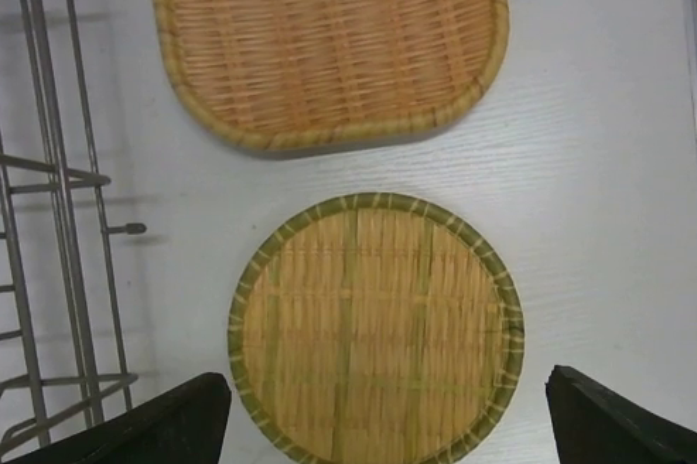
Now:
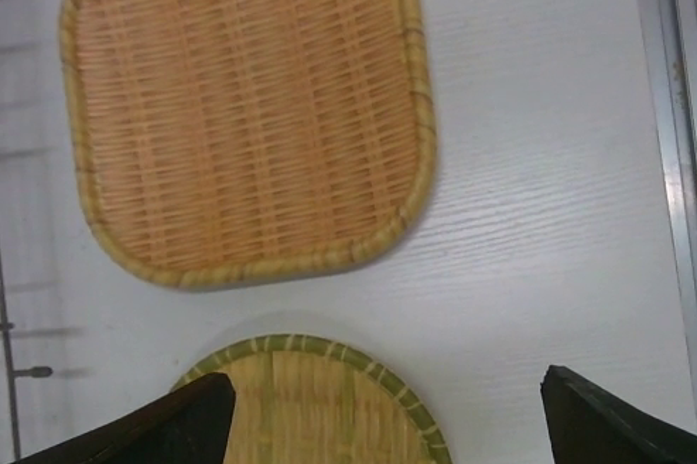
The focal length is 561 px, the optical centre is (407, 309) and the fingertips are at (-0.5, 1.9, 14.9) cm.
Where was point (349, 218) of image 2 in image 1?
[428, 87]
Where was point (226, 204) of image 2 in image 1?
[308, 73]
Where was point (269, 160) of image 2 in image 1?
[347, 33]
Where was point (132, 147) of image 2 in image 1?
[212, 13]
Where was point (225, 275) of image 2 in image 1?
[315, 137]
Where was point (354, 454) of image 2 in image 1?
[429, 302]
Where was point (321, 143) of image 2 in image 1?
[398, 18]
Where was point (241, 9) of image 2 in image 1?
out of view
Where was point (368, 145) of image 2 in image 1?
[444, 21]
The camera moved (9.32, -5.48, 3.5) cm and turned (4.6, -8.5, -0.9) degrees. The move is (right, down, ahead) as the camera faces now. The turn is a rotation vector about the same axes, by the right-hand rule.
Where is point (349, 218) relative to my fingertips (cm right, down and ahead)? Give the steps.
Same point in image 1: (428, 87)
Lens distortion: small
Corrected for the turn = (428, 87) rotated by (-4.6, 8.5, 0.9) degrees = (514, 135)
Disparity in x = 514 - 349 = 165 px
Pixels from centre = 514 - 407 = 107 px
Depth = (focal length × move right - pixels from centre × move ahead) / disparity = (561 × 9.32 - 107 × 3.5) / 165 = (5228.52 - 374.5) / 165 = 4854.02 / 165 = 29.4 cm
Right of the camera = (x - centre x) × depth / focal length = (349 - 407) × 29.4 / 561 = -3.0 cm
Down from the camera = (y - centre y) × depth / focal length = (218 - 309) × 29.4 / 561 = -4.8 cm
From the fingertips = (right, down, depth) - fingertips = (-3.0, -4.8, 29.4) - (-0.5, 1.9, 14.9) = (-2.5, -6.7, 14.5) cm
Would closing now pinch that exact spot? no
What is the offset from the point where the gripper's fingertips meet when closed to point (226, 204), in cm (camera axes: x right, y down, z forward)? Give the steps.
Same point in image 1: (308, 73)
Lens distortion: small
Corrected for the turn = (308, 73) rotated by (-4.6, 8.5, 0.9) degrees = (397, 127)
Disparity in x = 397 - 226 = 171 px
Pixels from centre = 397 - 407 = -10 px
Depth = (focal length × move right - pixels from centre × move ahead) / disparity = (561 × 9.32 - (-10) × 3.5) / 171 = (5228.52 - (-35)) / 171 = 5263.52 / 171 = 30.8 cm
Right of the camera = (x - centre x) × depth / focal length = (226 - 407) × 30.8 / 561 = -9.9 cm
Down from the camera = (y - centre y) × depth / focal length = (204 - 309) × 30.8 / 561 = -5.8 cm
From the fingertips = (right, down, depth) - fingertips = (-9.9, -5.8, 30.8) - (-0.5, 1.9, 14.9) = (-9.4, -7.7, 15.9) cm
Would closing now pinch that exact spot? no
